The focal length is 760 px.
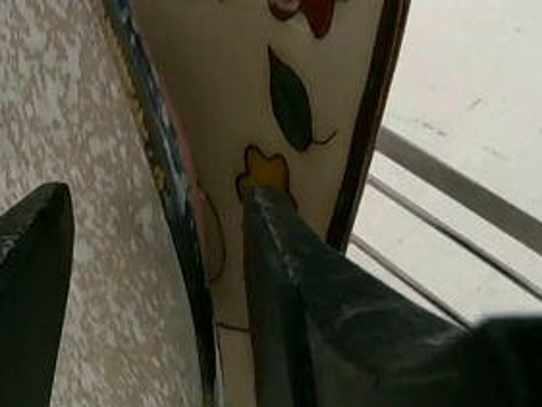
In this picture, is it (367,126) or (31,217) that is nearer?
(31,217)

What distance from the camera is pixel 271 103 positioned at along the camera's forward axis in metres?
0.236

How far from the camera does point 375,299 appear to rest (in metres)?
0.088

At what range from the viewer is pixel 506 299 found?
0.366 metres

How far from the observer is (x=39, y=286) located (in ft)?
0.296

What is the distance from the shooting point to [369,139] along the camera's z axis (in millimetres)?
199

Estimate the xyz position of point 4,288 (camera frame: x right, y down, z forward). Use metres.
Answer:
(-0.033, 0.011, 0.093)

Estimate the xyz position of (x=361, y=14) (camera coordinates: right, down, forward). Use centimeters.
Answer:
(2.3, -4.8, 19.0)

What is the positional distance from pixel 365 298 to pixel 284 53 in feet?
0.483

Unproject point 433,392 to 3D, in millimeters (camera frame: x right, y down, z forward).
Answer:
(7, 8, 34)

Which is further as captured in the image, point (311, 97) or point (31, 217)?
point (311, 97)

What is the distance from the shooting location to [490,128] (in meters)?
0.436

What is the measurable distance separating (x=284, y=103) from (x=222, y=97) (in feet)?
0.106

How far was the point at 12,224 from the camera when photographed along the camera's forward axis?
0.110 meters

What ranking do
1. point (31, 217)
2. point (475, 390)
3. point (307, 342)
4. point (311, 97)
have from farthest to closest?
point (311, 97) → point (31, 217) → point (307, 342) → point (475, 390)

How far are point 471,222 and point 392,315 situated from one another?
327 millimetres

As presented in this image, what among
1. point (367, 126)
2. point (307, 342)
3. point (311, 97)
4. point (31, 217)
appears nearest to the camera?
point (307, 342)

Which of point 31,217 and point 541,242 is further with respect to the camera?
point 541,242

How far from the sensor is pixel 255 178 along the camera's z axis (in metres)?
0.252

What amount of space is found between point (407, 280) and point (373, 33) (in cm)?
19.5

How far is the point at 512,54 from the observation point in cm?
47.4

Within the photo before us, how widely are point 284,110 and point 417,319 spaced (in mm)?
156

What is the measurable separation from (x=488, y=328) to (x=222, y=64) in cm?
22.0
